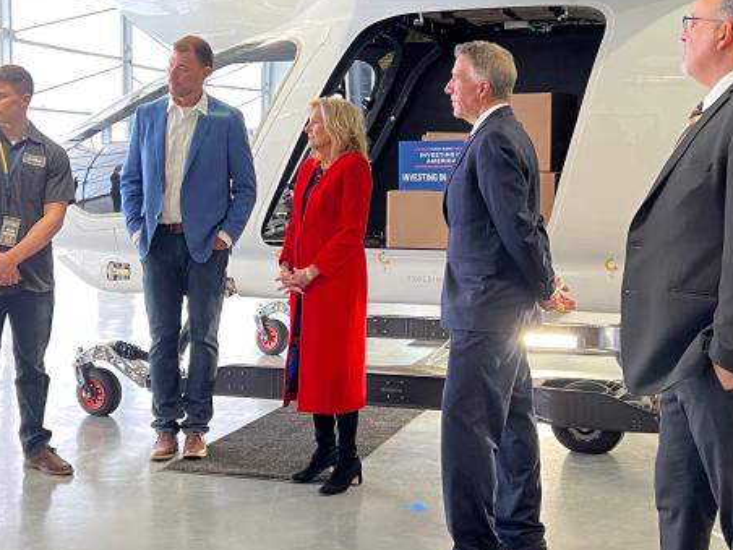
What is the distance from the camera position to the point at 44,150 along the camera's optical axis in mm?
4386

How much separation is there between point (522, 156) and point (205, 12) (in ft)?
18.6

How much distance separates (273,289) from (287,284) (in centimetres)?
188

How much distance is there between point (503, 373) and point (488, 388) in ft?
0.21

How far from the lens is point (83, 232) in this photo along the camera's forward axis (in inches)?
256

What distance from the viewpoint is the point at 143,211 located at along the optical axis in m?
4.72

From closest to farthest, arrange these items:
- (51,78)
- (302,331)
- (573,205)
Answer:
(302,331) < (573,205) < (51,78)

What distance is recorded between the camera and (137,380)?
540cm

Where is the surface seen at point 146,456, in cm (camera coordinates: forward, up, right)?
(480, -76, -93)

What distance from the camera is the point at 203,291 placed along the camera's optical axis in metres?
4.72

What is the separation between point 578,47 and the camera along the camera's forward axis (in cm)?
611

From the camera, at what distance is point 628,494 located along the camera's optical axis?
4.27 meters

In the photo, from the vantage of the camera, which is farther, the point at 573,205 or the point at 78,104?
the point at 78,104

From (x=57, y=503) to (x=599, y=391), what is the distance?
6.97 feet

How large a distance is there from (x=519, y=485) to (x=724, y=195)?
1.48 m

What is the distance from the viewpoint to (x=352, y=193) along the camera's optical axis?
13.1 feet

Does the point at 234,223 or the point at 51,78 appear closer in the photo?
the point at 234,223

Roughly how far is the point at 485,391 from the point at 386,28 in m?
2.89

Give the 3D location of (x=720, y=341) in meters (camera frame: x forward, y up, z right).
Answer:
(2.32, -0.14, 0.73)

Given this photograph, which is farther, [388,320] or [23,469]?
[388,320]

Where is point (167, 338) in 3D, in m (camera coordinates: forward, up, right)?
(4.72, -0.26, -0.83)

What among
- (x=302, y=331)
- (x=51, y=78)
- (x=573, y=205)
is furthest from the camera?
(x=51, y=78)

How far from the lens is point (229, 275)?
19.1 feet
